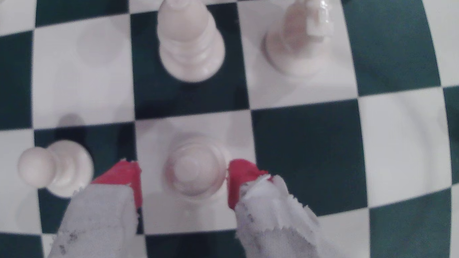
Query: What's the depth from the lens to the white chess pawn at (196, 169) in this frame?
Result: ~11.0 cm.
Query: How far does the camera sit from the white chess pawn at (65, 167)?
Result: ~11.8 cm.
